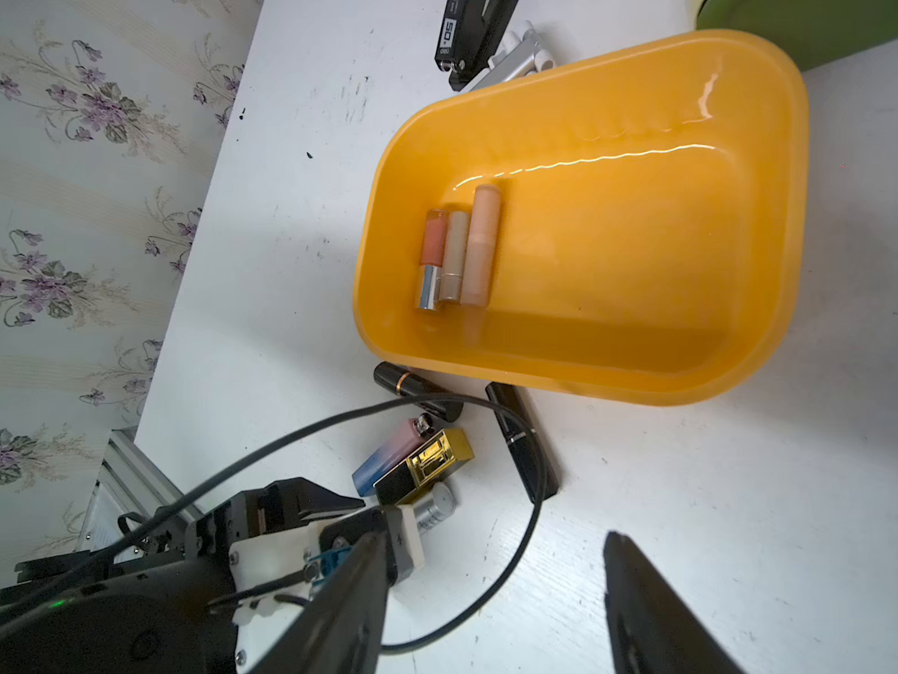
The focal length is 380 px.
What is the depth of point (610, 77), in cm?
20.4
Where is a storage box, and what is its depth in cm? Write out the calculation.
Location: (646, 267)
Endpoints: (373, 182), (803, 231)
Size in pixels = √((803 − 373)² + (231 − 182)²) = 433 px
Real size ≈ 24.5 cm
Distance = focal length × real size ÷ size in pixels = 380 × 24.5 ÷ 433 = 21.5 cm
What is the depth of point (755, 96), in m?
0.179
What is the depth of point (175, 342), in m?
0.518
